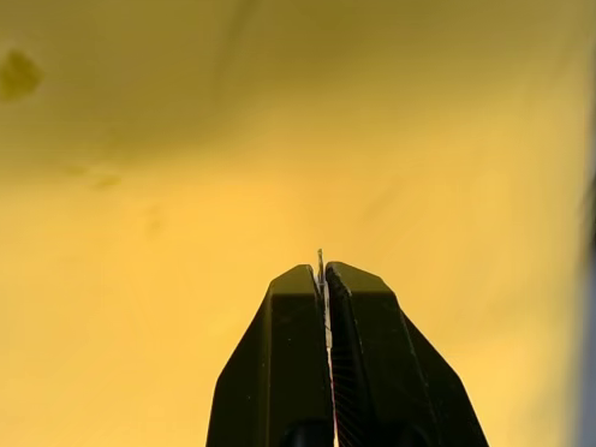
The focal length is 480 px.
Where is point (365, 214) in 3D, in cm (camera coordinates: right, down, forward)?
(2.4, -0.3, 17.0)

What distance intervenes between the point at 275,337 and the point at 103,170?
0.095m

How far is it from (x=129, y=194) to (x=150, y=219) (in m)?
0.010

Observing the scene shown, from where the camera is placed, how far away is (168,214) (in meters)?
0.148

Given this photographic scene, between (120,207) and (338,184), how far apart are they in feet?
0.235

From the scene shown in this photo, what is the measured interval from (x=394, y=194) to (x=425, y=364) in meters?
0.108

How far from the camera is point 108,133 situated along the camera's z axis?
0.441 feet

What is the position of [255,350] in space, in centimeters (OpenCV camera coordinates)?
(-0.7, 1.9, 6.9)

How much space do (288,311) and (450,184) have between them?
0.121 metres

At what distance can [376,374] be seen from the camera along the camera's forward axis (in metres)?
0.064

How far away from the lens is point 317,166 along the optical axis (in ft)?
0.513

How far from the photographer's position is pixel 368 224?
171 millimetres

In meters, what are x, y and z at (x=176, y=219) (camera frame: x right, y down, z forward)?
(-0.039, -0.001, 0.149)

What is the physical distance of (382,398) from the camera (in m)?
0.061

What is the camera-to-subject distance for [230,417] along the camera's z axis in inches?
2.36

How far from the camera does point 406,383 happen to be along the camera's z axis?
6.4cm

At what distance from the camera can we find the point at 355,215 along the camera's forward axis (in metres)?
0.168
